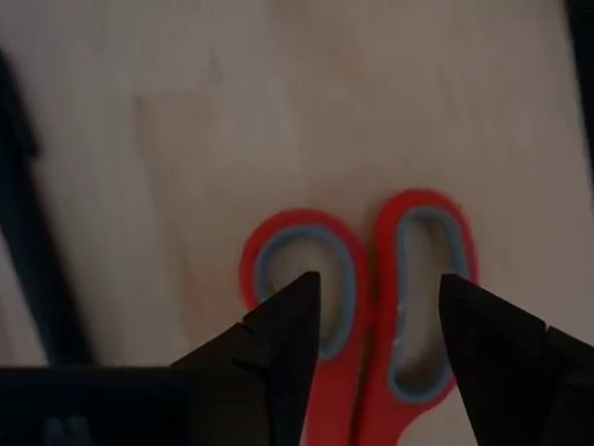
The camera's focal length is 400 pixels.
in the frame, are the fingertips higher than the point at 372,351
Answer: yes
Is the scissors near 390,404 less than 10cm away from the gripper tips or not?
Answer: yes
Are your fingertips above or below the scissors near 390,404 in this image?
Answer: above
